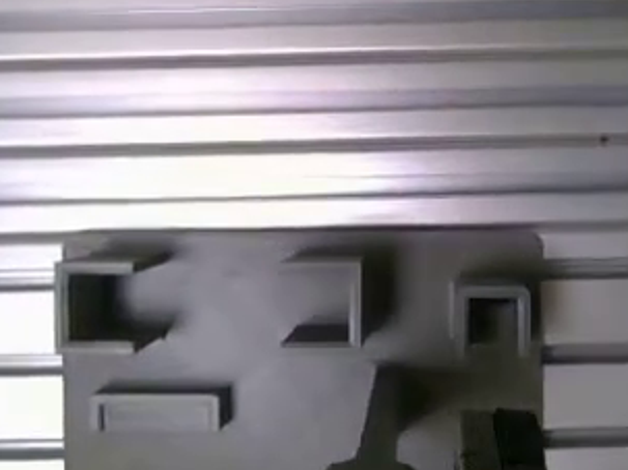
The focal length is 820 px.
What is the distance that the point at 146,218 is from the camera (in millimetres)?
389

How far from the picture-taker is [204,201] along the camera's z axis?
38.5 cm

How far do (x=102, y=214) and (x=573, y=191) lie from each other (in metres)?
0.216

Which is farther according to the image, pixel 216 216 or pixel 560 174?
pixel 216 216

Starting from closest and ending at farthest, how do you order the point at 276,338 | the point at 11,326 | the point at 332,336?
the point at 332,336 < the point at 276,338 < the point at 11,326

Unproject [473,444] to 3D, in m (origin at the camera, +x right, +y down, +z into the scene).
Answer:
(0.029, 0.038, 0.149)

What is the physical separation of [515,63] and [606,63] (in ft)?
0.136

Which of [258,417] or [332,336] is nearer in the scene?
[332,336]

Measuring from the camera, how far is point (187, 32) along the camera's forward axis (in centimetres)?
38.0

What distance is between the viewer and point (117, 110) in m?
0.388

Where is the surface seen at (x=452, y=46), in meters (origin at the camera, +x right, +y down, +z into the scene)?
(0.063, -0.085, 0.363)

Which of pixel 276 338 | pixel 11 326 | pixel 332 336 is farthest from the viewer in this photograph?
pixel 11 326

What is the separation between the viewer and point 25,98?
39.4cm

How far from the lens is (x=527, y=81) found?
359 millimetres

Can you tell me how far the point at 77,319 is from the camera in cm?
36.1

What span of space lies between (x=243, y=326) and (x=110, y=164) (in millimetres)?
96

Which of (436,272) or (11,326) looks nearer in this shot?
(436,272)

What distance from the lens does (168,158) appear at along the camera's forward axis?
38.6cm

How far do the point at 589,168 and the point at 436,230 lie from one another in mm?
75

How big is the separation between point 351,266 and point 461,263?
60 mm

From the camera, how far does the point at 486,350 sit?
0.367 meters

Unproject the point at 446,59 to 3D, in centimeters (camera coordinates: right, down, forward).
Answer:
(6.0, -8.0, 36.4)

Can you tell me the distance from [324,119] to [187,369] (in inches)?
5.07
